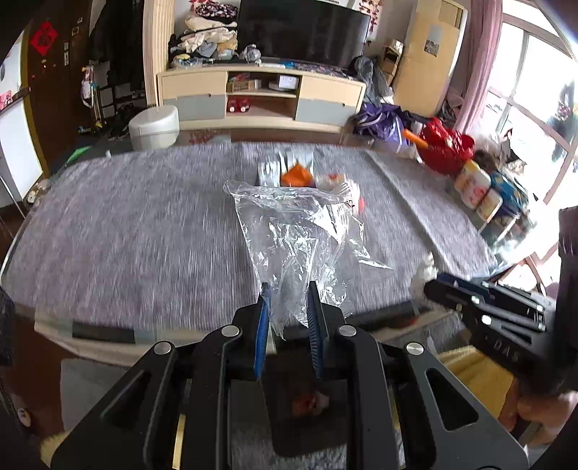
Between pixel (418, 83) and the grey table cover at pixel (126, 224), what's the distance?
Around 2.16 m.
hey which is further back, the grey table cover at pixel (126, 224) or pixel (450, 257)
Pixel (450, 257).
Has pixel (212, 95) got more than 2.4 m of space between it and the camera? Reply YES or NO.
NO.
